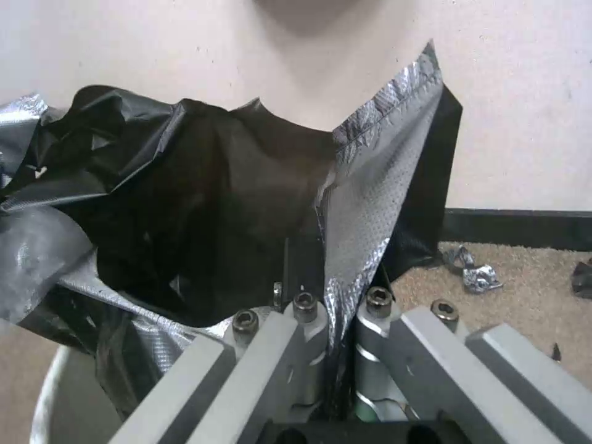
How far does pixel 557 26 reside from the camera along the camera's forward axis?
0.398 m

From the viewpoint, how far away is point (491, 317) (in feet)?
1.518

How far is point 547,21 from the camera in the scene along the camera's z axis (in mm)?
399

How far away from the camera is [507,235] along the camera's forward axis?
0.534 metres

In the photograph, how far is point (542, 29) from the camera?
1.326 feet

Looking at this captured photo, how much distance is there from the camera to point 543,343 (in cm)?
42.3
